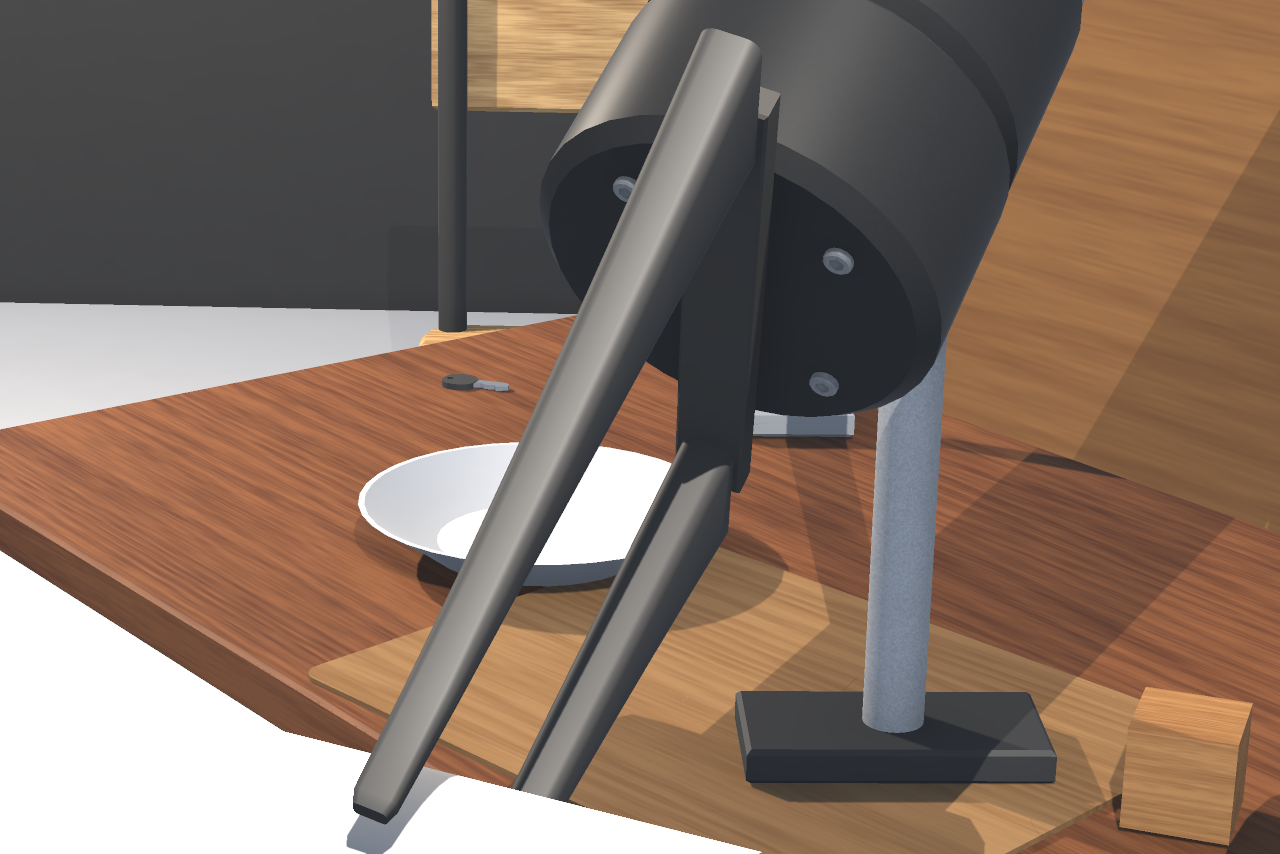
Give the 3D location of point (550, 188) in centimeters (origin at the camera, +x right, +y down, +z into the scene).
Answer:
(-1.5, -4.0, 45.2)

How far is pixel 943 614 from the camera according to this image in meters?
1.28

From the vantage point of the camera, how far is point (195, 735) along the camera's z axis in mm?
376

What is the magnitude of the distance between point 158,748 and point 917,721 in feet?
2.50

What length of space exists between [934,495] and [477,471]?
376mm

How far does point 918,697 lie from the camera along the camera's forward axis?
1105 mm

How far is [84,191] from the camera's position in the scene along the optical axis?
14.156 feet

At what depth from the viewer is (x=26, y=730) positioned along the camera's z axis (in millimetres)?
2829

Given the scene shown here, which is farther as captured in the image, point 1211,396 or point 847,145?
point 1211,396

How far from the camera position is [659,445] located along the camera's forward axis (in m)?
1.50

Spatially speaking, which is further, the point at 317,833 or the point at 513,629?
the point at 513,629

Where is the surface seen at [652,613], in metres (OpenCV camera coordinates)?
(0.002, 0.032, 0.462)

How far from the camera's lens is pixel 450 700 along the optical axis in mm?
357

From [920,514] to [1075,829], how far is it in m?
0.14

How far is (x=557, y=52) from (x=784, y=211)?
2161mm

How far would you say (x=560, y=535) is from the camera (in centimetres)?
134.6

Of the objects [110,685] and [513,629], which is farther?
[110,685]
